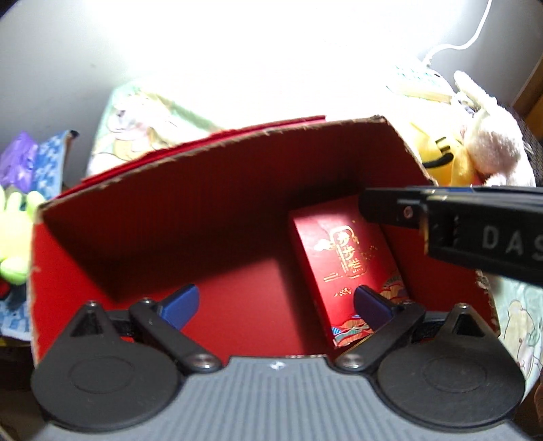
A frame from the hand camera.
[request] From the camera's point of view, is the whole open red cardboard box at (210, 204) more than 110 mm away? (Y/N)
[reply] Y
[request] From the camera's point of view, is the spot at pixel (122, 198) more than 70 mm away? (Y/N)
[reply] Y
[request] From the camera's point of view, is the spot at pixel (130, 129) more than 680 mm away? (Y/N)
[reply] N
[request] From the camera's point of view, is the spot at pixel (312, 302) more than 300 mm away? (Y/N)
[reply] N
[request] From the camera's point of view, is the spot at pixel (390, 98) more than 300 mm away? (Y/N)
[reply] Y
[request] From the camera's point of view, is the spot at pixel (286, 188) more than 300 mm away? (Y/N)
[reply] N
